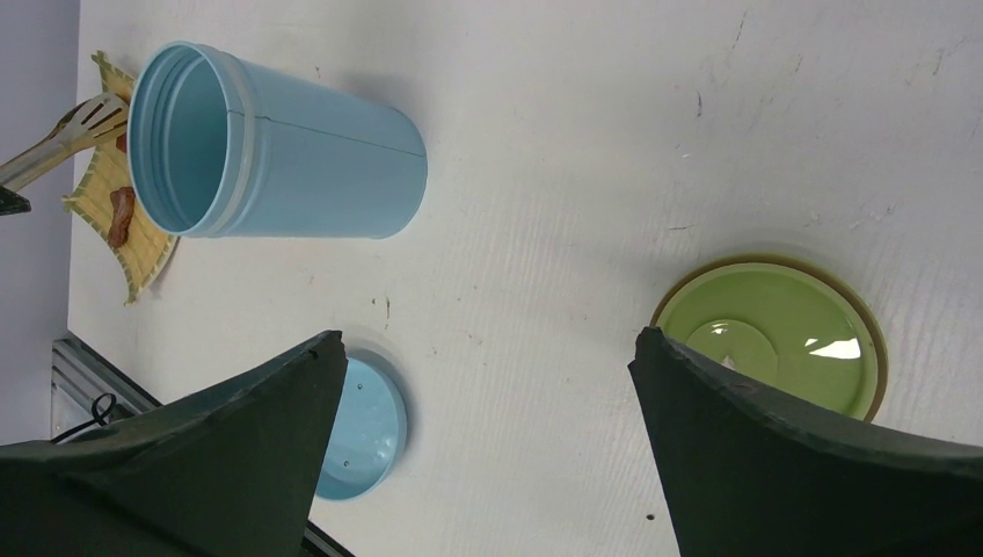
If the arm must approach the light-blue cylinder at pixel (271, 157) from the side without crossing over the green lid at pixel (756, 310) in the image, should it come from the right or left?
left
Tap the light-blue cylinder at pixel (271, 157) on its right side, camera view. Does the light-blue cylinder at pixel (271, 157) end up closer or farther, relative to the green lid at pixel (756, 310)?
farther
